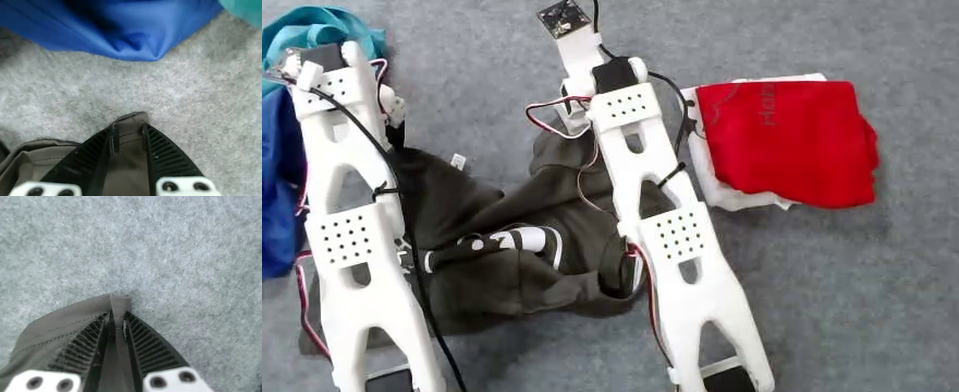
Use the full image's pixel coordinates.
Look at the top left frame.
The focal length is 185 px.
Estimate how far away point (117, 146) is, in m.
0.117
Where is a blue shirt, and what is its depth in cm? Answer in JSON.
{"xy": [123, 28], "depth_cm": 9.4}
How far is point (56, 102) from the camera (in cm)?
12.9
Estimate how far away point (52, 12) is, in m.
0.075
